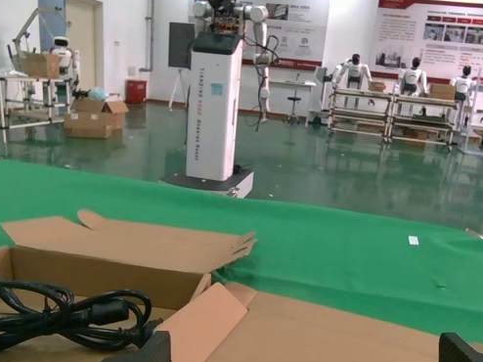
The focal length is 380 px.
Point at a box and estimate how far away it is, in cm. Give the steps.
Location: (37, 65)
Edge pixels: (39, 77), (40, 54)
Size in pixels = sqrt((40 - 39)**2 + (77 - 54)**2) = 23 px
Real size ~ 28.5 cm
Depth = focal length * real size / size in pixels = 380 * 28.5 / 23 = 470.9 cm
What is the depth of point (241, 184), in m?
2.785
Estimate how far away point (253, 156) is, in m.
4.476
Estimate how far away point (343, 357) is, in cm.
37.8
